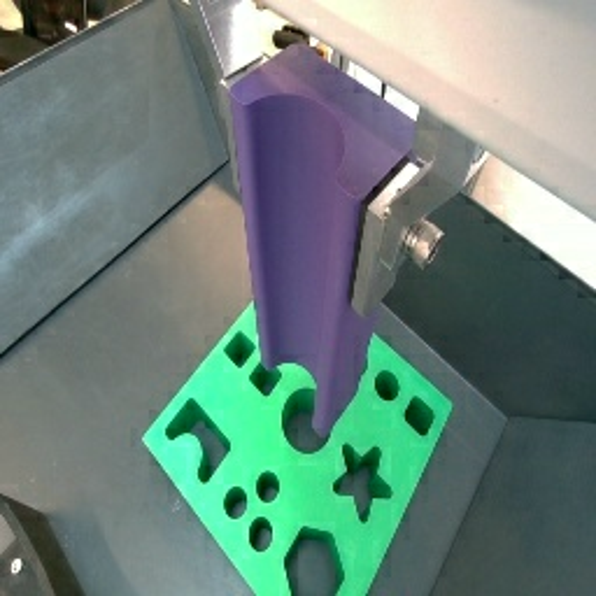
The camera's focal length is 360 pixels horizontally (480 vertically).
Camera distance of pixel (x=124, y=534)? 14.6 in, roughly.
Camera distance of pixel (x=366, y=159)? 4.3 in, roughly.
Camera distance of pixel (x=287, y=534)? 12.9 in, roughly.
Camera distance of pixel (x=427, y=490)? 15.4 in, roughly.
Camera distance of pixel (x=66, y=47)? 19.1 in, roughly.
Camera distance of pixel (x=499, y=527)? 13.8 in, roughly.
